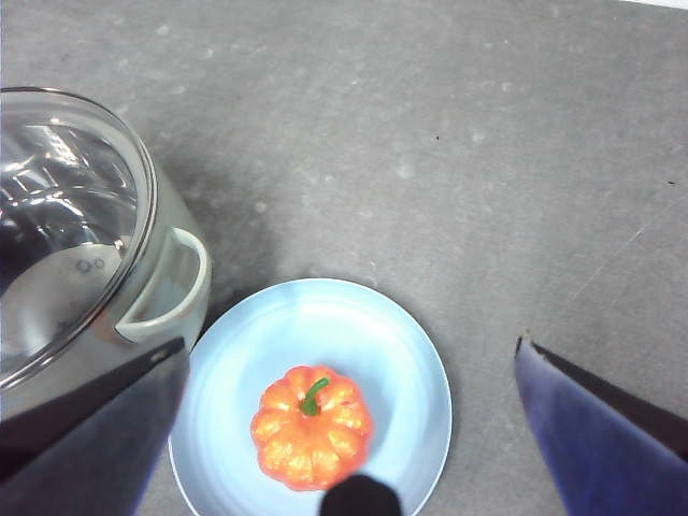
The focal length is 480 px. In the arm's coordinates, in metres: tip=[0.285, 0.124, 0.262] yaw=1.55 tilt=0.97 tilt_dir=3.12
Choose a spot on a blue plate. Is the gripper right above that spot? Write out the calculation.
Blue plate: pixel (410, 356)
Where the gripper would land: (350, 491)
Offset right in the image: about 0.046 m
Offset up in the image: about 0.094 m
Image right, in the arm's axes = (cos(yaw), sin(yaw)) = (cos(1.55), sin(1.55)) = (0.021, 1.000)
Image up, in the arm's axes = (-sin(yaw), cos(yaw)) = (-1.000, 0.021)
Move = offset right * image right + offset up * image up = 0.046 * (0.021, 1.000) + 0.094 * (-1.000, 0.021) = (-0.093, 0.048) m
Goal = tip + move = (0.285, 0.124) + (-0.093, 0.048) = (0.192, 0.172) m
Distance to move = sqrt((-0.093)^2 + 0.048^2) = 0.105 m
Lined up (within 0.02 m)? 0.105 >= 0.02, so no
